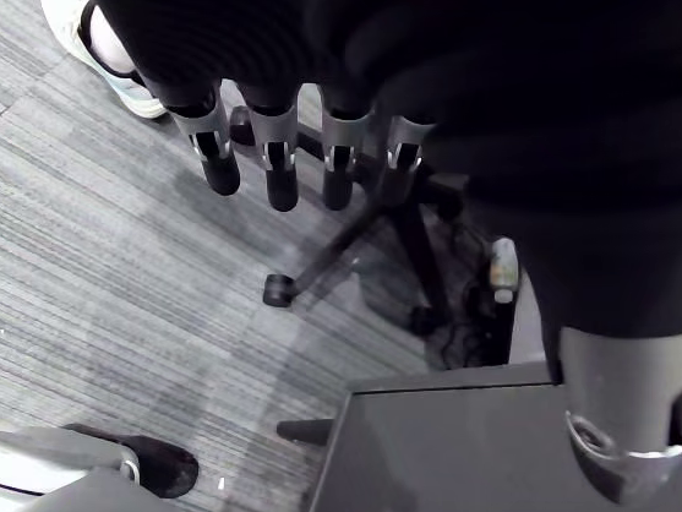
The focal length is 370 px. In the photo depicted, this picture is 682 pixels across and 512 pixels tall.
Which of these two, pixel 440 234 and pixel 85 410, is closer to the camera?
pixel 85 410

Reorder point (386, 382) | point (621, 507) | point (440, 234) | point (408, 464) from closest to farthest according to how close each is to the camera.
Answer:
point (621, 507)
point (408, 464)
point (386, 382)
point (440, 234)

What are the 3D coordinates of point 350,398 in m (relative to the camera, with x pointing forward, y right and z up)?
(0.390, 0.010, -0.151)

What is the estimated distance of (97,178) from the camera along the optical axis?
23.25 inches

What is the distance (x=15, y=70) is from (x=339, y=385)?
0.732 m

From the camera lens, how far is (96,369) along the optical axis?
537mm

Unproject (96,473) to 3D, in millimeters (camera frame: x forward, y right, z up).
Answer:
(231, -150, -133)

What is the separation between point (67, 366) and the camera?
523 mm

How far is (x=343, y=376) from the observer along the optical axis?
2.305ft

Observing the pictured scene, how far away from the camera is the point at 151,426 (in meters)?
0.550

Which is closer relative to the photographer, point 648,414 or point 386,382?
point 648,414

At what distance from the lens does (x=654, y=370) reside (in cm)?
6.3

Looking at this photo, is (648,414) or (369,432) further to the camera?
(369,432)

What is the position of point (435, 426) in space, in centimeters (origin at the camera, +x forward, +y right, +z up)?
(29.2, 7.5, -13.6)

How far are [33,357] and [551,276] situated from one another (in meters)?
0.645

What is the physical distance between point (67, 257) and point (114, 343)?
14.2 cm

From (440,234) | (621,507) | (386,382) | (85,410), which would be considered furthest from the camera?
(440,234)

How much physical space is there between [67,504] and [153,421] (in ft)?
1.393

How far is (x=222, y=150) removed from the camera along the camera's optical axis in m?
0.139

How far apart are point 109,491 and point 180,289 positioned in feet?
1.432

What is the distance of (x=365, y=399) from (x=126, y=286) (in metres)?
0.418

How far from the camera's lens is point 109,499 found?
0.192 metres

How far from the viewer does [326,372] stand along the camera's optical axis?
0.689 m
